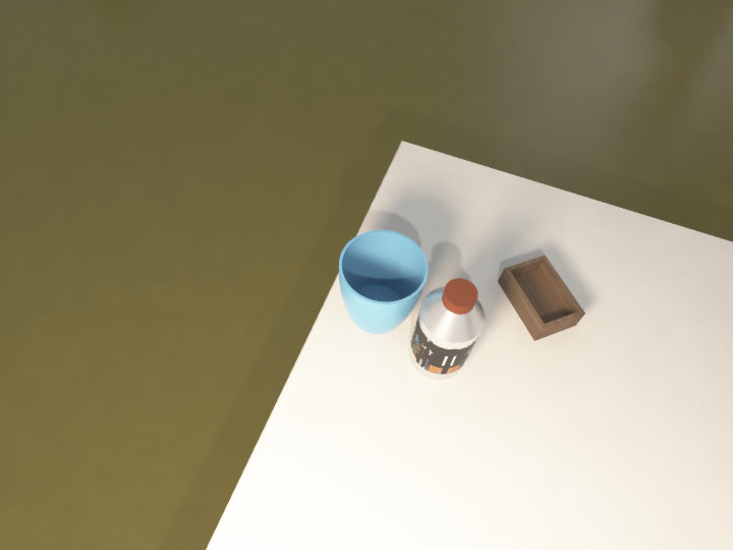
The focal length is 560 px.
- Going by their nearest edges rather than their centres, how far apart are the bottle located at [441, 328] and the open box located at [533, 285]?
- 7.7 cm
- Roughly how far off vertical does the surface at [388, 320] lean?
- 7 deg
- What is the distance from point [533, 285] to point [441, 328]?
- 19.3 cm
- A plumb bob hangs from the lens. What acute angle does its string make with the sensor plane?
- 57 deg
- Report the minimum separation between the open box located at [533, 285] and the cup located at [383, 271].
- 10.7 cm
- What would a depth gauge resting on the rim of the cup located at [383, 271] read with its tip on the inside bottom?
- 8.4 cm
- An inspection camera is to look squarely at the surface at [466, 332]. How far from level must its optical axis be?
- 35 deg
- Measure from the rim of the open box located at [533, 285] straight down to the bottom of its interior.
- 2.3 cm
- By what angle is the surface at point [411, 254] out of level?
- 88 deg
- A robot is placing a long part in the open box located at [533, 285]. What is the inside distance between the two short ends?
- 7.2 cm
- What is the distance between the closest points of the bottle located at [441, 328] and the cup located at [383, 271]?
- 0.8 cm
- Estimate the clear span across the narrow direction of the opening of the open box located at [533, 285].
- 4.5 cm
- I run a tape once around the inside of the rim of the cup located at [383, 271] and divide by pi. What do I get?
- 8.3 cm
